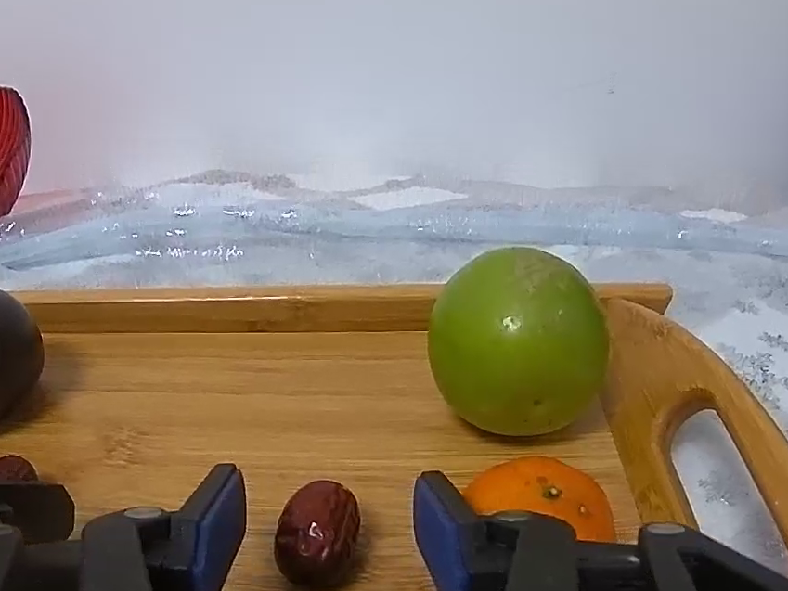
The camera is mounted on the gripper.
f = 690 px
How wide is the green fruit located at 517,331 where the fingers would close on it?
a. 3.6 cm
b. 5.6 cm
b
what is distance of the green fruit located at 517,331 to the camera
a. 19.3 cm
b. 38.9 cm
a
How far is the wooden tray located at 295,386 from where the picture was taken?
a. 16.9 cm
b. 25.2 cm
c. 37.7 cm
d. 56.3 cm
b
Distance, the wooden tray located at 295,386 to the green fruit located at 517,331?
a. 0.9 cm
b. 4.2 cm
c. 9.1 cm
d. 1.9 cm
c
